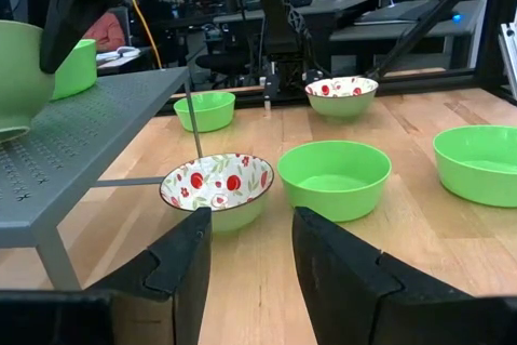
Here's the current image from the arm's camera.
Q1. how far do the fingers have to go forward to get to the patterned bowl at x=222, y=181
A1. 29.7 centimeters ahead.

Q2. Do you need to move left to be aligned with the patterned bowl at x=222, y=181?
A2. Yes

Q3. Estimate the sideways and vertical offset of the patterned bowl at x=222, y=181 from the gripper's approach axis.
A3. Shift 1.0 centimeters to the left and 11.2 centimeters down.

